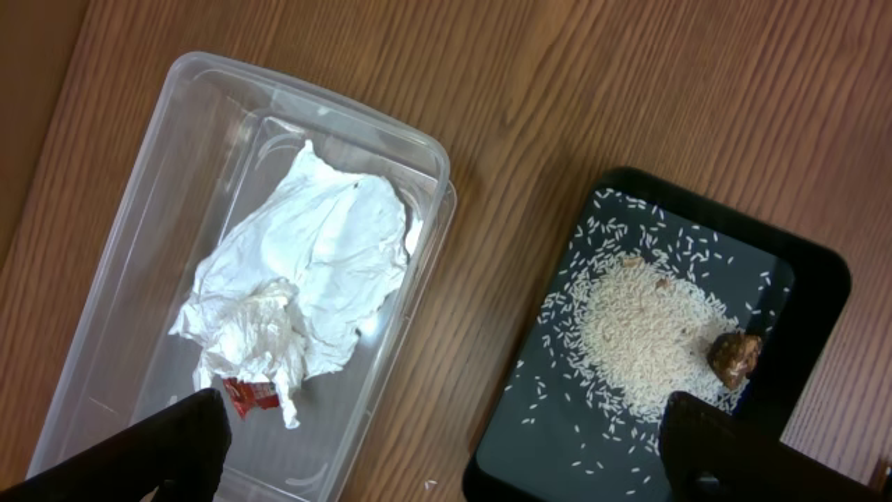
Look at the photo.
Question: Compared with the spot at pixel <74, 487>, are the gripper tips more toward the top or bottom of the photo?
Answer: top

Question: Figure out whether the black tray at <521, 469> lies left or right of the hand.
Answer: right

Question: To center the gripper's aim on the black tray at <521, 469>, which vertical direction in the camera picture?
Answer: down

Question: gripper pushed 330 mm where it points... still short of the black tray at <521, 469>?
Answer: nope

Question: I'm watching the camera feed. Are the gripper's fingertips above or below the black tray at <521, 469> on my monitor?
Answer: above

